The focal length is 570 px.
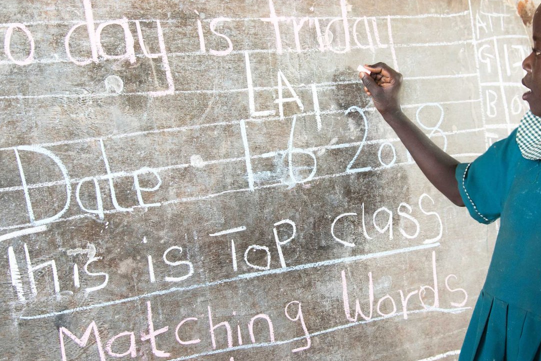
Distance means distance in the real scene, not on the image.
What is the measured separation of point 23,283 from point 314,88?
29.3 inches

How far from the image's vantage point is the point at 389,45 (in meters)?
1.41

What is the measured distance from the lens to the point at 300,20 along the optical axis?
134 centimetres

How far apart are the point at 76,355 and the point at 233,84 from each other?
0.66 meters

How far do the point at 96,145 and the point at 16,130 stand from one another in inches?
5.8

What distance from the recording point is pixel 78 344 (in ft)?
4.08

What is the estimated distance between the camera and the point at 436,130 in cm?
148

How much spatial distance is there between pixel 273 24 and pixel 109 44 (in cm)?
36

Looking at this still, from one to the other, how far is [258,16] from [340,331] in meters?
0.79

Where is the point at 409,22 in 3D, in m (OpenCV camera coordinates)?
(0.36, -0.41, 1.43)

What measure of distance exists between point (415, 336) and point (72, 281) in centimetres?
86

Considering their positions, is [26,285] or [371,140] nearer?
[26,285]

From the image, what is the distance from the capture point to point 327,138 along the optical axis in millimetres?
1387

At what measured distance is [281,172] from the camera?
53.4 inches

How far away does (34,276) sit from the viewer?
1.20 metres

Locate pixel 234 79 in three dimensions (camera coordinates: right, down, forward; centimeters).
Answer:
(-8, -23, 130)

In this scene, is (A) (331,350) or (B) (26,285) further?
(A) (331,350)

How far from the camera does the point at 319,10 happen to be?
53.5 inches

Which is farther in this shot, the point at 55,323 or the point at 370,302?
the point at 370,302

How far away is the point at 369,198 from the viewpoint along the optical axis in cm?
144

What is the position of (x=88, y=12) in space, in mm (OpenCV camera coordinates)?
(-367, -343, 1194)
